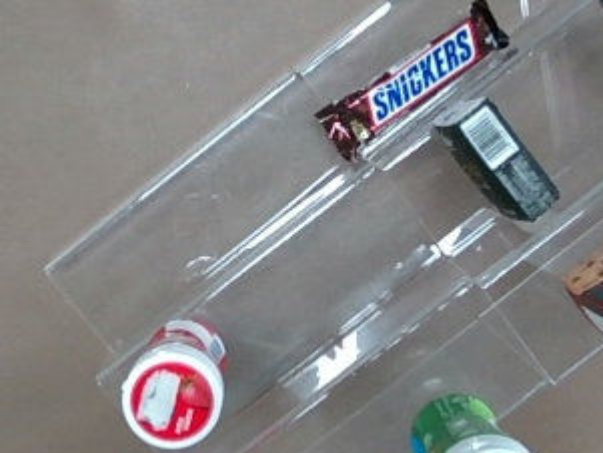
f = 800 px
Q: Which is farther away in this picture, pixel [515, 247] or pixel [411, 207]?
1) pixel [515, 247] 2) pixel [411, 207]
A: 2)
Q: Please give distance of pixel [449, 235] from pixel [275, 47].
1) 10.1 centimetres 2) 18.8 centimetres
A: 2)
Q: So how far away from us is pixel [255, 169] in this picture?
1) 37.8 centimetres 2) 88.2 centimetres 3) 57.7 centimetres
A: 3)
Q: Please report the distance between the lens and pixel [29, 69].
1) 199.9 centimetres 2) 106.1 centimetres 3) 56.3 centimetres 4) 376.6 centimetres
A: 3)
Q: Give me the depth of pixel [449, 235].
1) 59.1 centimetres 2) 13.7 centimetres 3) 28.5 centimetres
A: 1)
